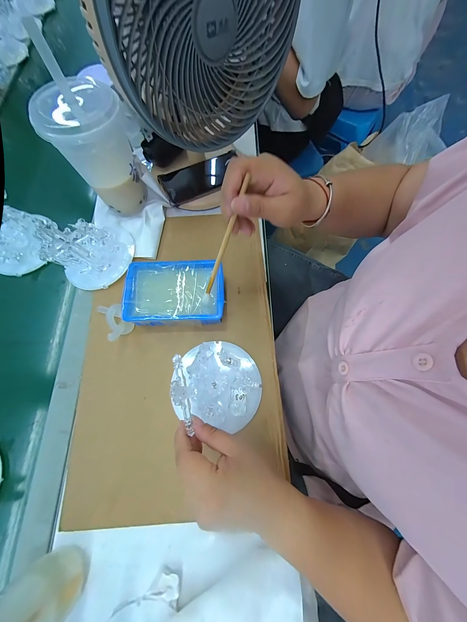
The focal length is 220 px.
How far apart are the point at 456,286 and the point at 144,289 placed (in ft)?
1.14

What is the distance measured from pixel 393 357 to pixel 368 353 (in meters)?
0.02

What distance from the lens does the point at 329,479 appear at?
35.6 centimetres

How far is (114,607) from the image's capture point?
0.26 meters

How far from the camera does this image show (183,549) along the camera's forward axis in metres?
0.27

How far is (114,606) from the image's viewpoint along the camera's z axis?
0.848 ft

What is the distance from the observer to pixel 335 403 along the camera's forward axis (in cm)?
24.9

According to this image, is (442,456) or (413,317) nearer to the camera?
(442,456)

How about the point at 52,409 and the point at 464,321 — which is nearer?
the point at 464,321

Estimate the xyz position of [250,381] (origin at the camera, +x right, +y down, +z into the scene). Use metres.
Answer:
(0.025, 0.104, 0.326)

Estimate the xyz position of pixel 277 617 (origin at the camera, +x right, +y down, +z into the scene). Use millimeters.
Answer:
(47, 327, 235)

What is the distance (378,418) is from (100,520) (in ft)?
1.15

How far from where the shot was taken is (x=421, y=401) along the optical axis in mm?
176

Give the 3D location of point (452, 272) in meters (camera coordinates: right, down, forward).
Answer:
(0.178, -0.032, 0.180)

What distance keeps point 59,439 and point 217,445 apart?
10.06 inches

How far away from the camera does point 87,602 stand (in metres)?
0.26

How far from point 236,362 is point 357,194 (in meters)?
0.29

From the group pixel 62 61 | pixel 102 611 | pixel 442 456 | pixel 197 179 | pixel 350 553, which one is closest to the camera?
pixel 442 456

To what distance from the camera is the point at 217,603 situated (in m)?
0.24

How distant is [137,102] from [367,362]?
0.36m

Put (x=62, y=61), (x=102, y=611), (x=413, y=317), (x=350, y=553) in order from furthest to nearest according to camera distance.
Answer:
1. (x=62, y=61)
2. (x=102, y=611)
3. (x=350, y=553)
4. (x=413, y=317)

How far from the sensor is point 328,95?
0.67m

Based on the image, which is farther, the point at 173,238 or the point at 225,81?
the point at 173,238
